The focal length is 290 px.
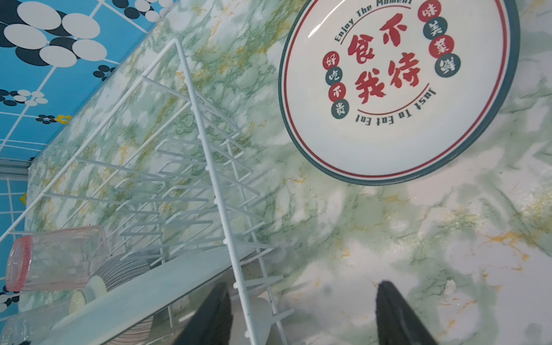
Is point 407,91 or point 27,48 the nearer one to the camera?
point 407,91

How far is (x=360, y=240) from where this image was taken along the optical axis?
0.843ft

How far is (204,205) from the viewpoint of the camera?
0.388m

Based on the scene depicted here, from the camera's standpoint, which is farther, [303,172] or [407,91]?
[303,172]

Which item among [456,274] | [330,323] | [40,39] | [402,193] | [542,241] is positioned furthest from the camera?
[40,39]

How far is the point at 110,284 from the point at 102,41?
17.20 inches

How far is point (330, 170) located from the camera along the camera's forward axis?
242 mm

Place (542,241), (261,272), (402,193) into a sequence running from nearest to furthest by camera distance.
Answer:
1. (542,241)
2. (402,193)
3. (261,272)

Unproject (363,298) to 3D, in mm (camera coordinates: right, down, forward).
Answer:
(75, 97, 253)

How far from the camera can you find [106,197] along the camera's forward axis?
1.798 feet

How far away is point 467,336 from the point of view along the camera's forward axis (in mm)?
206

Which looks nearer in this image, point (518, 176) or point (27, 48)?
point (518, 176)

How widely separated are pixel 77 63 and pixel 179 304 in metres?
0.506

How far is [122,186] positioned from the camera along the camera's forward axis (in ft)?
1.693

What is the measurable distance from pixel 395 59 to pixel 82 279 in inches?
19.39

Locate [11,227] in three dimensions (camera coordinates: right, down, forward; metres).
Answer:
(-0.647, 0.118, 0.805)

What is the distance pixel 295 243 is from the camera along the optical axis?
0.979 ft

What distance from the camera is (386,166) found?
0.724 feet

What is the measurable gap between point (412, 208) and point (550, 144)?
0.101 metres

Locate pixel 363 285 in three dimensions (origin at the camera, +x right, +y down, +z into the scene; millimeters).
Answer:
(75, 88, 253)

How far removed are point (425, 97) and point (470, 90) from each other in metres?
0.032

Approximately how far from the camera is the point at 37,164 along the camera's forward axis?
78.6 cm

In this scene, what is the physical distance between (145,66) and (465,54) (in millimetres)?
502
